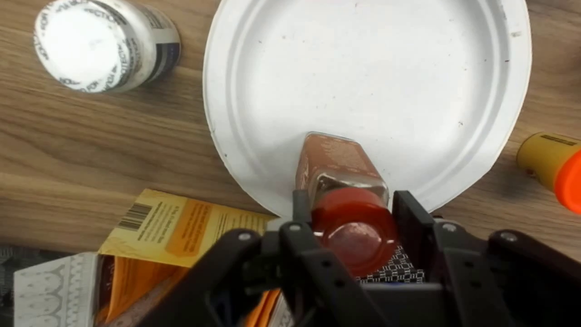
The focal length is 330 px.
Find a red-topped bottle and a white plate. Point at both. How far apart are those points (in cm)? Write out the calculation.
Red-topped bottle: at (347, 200), depth ≈ 15.3 cm
White plate: at (367, 86), depth ≈ 24.1 cm
Offset in the image plane ≈ 7.9 cm
Depth offset = 24.1 - 15.3 = 8.8 cm
Straight-line distance = √(offset in the image plane² + depth offset²) = √(7.9² + 8.8²) = 11.8 cm
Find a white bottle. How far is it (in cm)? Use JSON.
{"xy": [108, 48], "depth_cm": 14.6}
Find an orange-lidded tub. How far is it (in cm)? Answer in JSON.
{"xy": [551, 168], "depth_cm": 23.0}
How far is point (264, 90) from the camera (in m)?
0.237
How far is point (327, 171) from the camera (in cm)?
18.0
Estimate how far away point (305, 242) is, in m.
0.115
